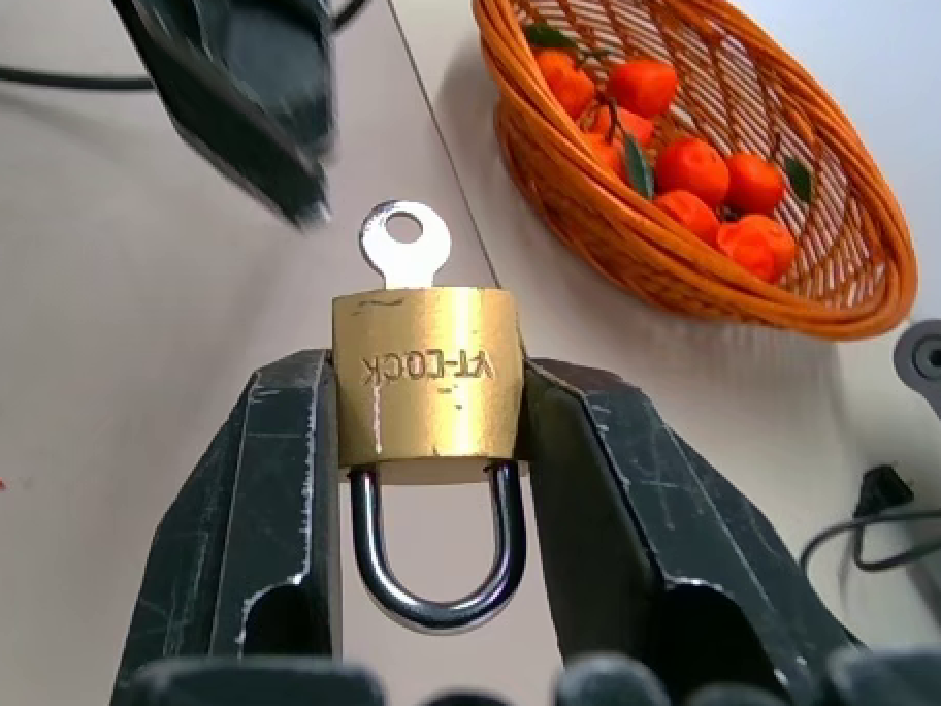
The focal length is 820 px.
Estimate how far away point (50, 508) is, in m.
0.22
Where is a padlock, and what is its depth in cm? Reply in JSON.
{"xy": [426, 356], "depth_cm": 9.5}
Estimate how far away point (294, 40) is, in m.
0.10
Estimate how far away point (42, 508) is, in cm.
21.9
